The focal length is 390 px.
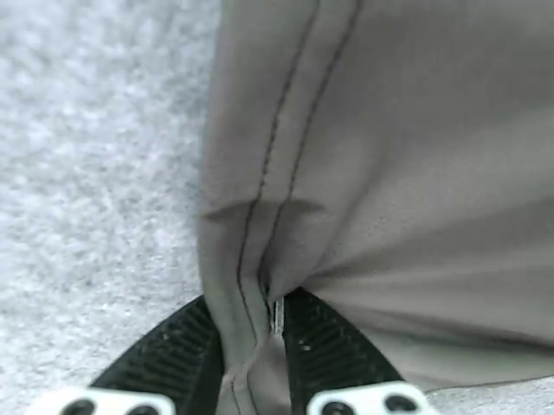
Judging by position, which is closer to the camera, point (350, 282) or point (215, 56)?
point (215, 56)

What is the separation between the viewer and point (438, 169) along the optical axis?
89 mm

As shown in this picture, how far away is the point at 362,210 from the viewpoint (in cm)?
9.5

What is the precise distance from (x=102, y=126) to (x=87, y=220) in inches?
1.06

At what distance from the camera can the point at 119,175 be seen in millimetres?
79

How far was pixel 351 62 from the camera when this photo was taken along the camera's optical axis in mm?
68

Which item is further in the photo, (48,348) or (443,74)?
(48,348)

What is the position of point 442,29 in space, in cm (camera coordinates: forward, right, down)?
(6.5, 2.9, -2.9)

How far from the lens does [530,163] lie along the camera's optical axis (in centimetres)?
8.9

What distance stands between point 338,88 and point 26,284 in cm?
9.0

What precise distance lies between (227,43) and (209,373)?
70mm

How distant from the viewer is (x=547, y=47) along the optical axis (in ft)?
0.23

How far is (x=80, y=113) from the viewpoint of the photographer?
2.67 inches

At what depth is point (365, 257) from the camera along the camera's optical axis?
0.349 ft

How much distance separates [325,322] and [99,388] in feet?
0.17

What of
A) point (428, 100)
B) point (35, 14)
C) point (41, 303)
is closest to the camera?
point (35, 14)

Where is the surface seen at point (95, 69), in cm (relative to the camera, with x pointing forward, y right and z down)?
(6.2, -2.7, -2.1)

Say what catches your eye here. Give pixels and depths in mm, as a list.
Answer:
- stitched hem [260, 260]: 101 mm
